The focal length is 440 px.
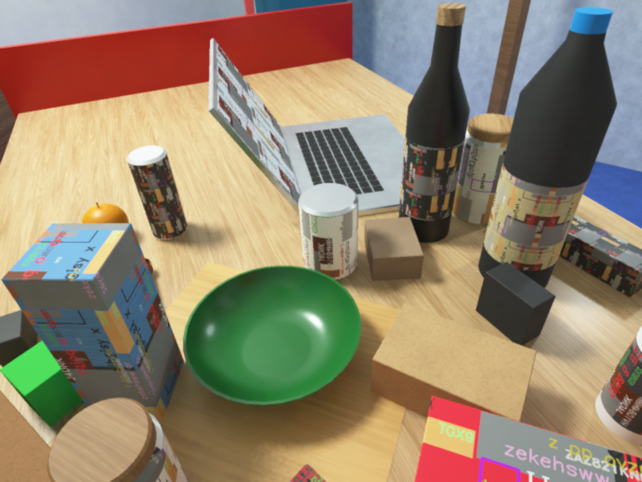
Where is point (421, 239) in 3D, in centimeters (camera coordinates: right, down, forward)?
(14.6, -0.2, 63.1)

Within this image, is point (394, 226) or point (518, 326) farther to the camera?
point (394, 226)

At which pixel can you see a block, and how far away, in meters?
(42, 384), 0.407 meters

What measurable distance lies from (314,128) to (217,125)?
0.230 meters

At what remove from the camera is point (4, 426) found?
0.388 metres

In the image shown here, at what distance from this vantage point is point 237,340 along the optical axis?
0.501 meters

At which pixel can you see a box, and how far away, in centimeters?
(99, 313), 33.6 centimeters

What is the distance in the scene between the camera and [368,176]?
764 millimetres

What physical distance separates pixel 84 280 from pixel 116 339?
66 millimetres

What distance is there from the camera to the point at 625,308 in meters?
0.521

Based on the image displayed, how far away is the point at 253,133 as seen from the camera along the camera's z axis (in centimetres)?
66.3

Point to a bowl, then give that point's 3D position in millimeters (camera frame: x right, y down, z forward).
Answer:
(272,335), at (-56, 109, 505)

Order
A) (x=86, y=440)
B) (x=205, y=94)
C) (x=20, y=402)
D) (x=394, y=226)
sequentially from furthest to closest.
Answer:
(x=205, y=94) → (x=394, y=226) → (x=20, y=402) → (x=86, y=440)

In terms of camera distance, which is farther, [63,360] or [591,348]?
[591,348]

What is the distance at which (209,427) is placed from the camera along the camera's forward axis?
1.390 feet

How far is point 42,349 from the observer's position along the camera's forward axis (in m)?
0.437

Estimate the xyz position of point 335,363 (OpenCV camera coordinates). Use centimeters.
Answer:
(1.5, 12.7, 45.3)

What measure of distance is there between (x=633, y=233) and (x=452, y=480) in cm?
58.9

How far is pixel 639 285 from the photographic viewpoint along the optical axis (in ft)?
1.731

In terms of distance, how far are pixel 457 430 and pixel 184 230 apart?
1.762 ft

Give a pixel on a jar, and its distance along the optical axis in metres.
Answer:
[481,166], 0.600 metres
